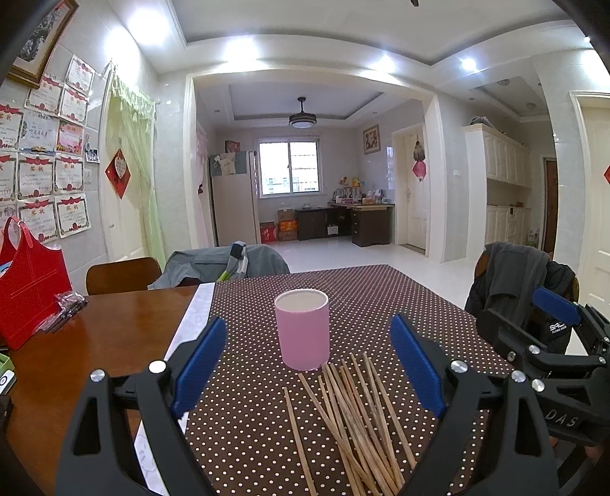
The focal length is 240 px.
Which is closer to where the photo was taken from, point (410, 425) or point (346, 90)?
Point (410, 425).
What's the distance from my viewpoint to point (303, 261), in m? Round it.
3.3 metres.
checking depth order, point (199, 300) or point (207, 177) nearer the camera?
Point (199, 300).
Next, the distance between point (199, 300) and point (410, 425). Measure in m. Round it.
0.6 metres.
